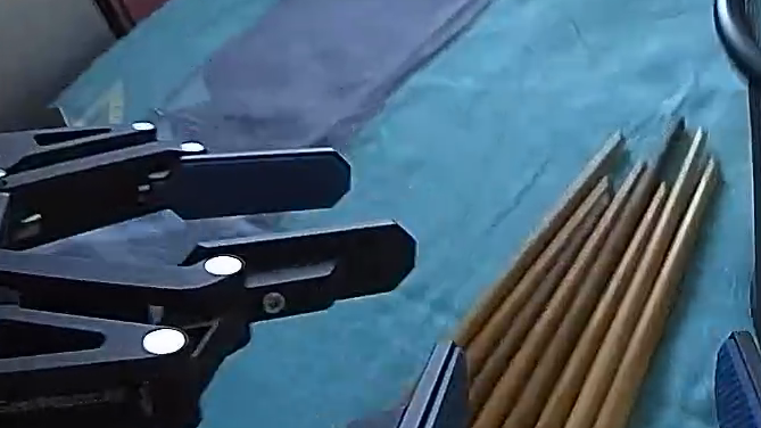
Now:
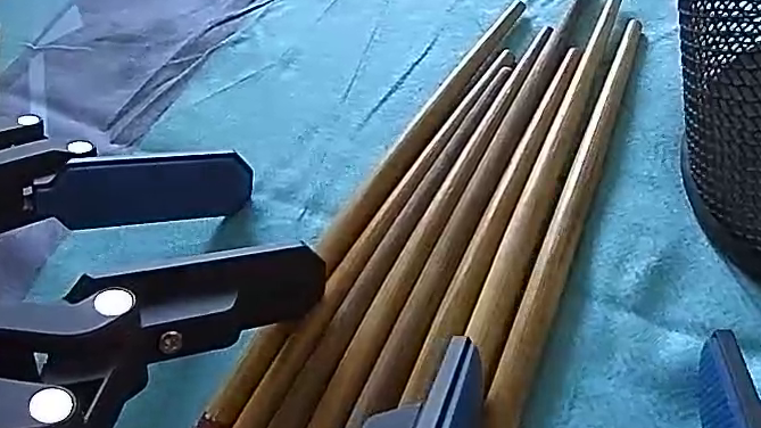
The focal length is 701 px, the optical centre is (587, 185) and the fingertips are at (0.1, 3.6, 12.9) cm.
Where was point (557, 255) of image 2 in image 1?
[637, 361]
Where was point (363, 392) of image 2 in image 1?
out of view
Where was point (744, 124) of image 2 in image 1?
out of view
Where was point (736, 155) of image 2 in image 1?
out of view
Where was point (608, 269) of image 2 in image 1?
[682, 380]
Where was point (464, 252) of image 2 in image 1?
[566, 357]
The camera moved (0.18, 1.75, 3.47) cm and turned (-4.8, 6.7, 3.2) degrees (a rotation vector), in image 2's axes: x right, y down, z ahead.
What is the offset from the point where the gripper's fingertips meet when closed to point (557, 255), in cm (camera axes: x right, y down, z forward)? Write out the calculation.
In image 1: (637, 361)
Lens distortion: too large to triangulate
Depth by eye: about 14.5 cm
Right of the camera = (x - centre x) * depth / focal length = (557 - 587) * 14.5 / 701 = -0.6 cm
Down from the camera = (y - centre y) * depth / focal length = (255 - 185) * 14.5 / 701 = 1.4 cm
From the fingertips = (right, down, depth) - fingertips = (-0.6, 1.4, 14.5) - (0.1, 3.6, 12.9) = (-0.7, -2.2, 1.6) cm
Between the fingers? no
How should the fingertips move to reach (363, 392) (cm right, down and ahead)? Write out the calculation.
In image 1: out of view, so can't triangulate
Depth by eye: about 13.0 cm
Right of the camera: about -4.5 cm
Down from the camera: about 4.1 cm
From the fingertips = (right, down, depth) - fingertips = (-4.5, 4.1, 13.0) - (0.1, 3.6, 12.9) = (-4.6, 0.5, 0.1) cm
Between the fingers? maybe
